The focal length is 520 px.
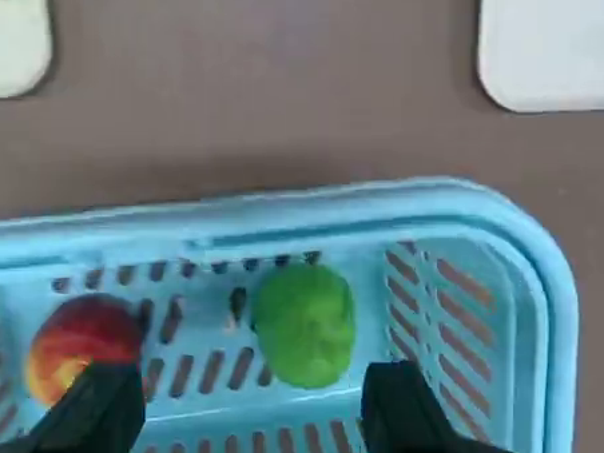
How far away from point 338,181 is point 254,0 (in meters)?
0.129

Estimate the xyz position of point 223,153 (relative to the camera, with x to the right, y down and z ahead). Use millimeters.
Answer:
(-52, -49, 342)

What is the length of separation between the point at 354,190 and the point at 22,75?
0.242 meters

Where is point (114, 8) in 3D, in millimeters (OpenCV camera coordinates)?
(-115, -134, 310)

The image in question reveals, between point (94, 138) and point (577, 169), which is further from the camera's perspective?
point (577, 169)

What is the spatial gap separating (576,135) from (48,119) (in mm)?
362

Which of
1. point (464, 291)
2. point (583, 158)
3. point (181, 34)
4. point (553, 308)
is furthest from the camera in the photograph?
point (583, 158)

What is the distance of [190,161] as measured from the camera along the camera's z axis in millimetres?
340

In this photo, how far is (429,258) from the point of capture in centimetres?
28.6

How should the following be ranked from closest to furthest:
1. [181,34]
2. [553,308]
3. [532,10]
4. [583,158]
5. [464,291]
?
1. [553,308]
2. [464,291]
3. [181,34]
4. [532,10]
5. [583,158]

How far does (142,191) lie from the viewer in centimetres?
34.1

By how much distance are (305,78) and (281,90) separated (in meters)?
0.018

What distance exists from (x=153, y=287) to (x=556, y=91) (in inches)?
12.32

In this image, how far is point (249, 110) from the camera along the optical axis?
13.26 inches

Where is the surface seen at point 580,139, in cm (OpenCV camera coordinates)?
(20.1, -6.3, 37.5)

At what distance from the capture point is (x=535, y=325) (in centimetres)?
20.5

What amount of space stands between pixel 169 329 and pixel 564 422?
25.3 cm

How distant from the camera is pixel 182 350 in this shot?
0.374 m

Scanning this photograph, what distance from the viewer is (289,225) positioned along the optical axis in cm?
17.4

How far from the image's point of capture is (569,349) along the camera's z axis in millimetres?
207

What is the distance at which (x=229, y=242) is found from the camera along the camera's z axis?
177mm

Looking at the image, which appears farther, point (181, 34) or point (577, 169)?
point (577, 169)

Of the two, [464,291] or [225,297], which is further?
[225,297]
